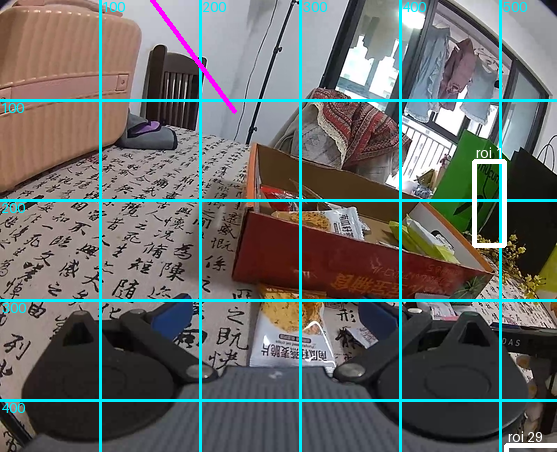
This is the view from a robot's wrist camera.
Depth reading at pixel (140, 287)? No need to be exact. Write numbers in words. one hundred eighty millimetres
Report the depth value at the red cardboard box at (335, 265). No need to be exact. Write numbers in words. two hundred thirteen millimetres
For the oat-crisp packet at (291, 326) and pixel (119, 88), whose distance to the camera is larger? pixel (119, 88)
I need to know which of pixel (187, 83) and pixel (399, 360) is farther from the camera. pixel (187, 83)
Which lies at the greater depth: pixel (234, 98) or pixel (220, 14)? pixel (234, 98)
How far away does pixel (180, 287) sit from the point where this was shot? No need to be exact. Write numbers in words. one hundred ninety-six millimetres
